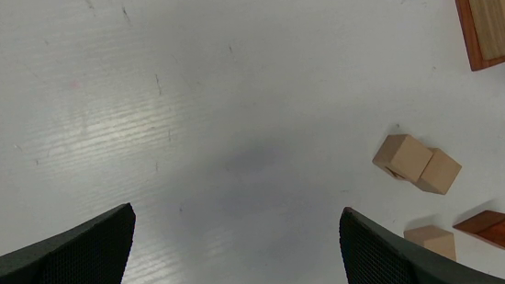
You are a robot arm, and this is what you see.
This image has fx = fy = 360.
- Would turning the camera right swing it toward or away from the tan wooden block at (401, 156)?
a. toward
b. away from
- a
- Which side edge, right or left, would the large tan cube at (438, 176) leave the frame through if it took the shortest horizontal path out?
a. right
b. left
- a
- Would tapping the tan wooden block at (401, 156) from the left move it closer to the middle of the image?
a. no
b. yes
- a
